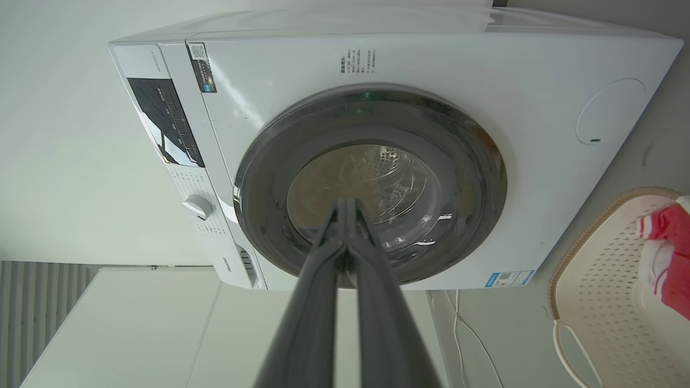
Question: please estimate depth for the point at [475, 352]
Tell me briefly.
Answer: The point at [475, 352] sits 108.0 centimetres from the camera.

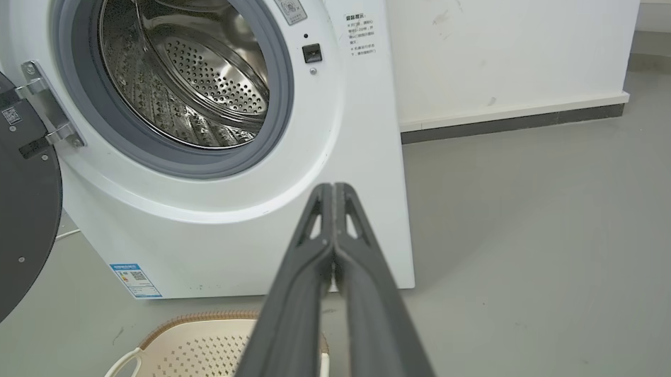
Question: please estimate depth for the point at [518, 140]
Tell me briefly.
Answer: The point at [518, 140] sits 105.7 centimetres from the camera.

